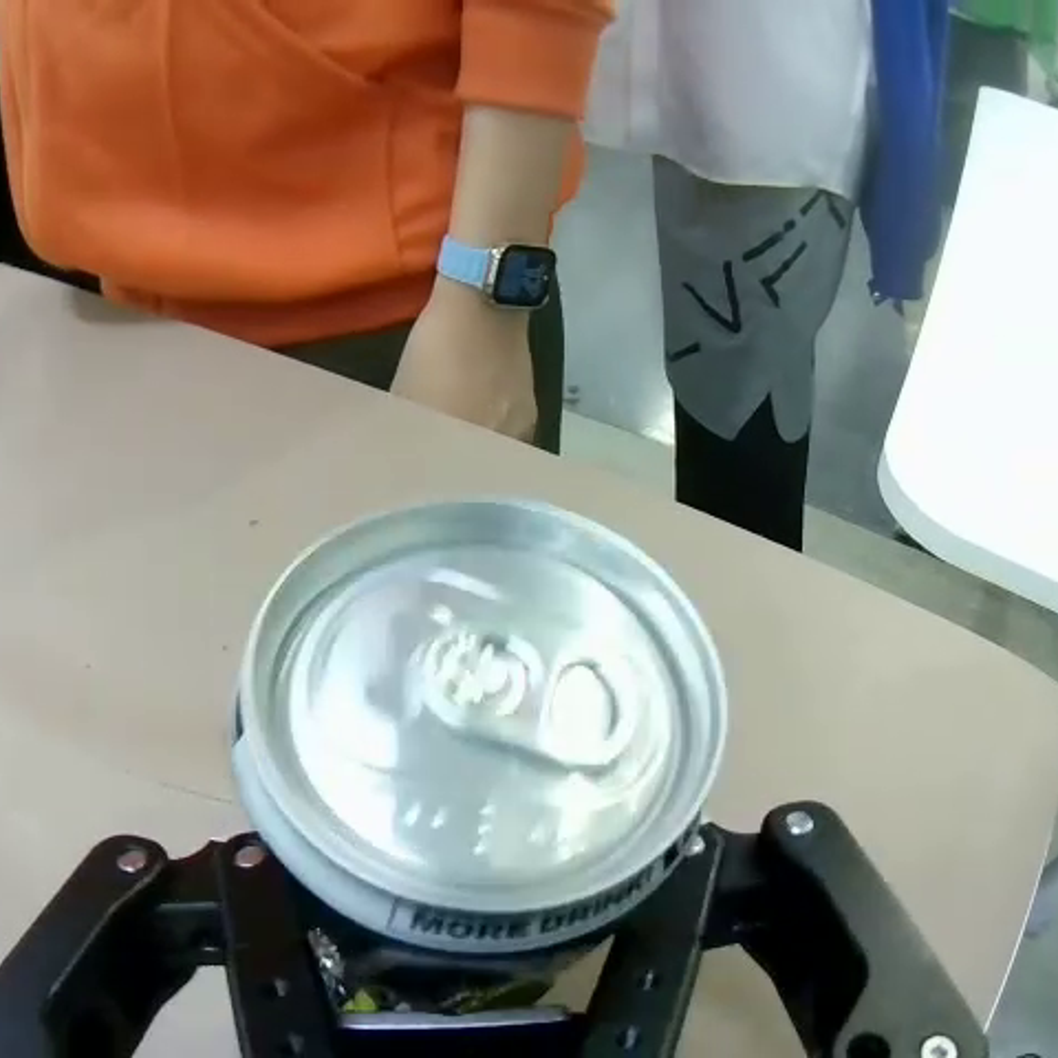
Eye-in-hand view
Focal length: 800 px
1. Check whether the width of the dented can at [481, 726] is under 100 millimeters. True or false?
True
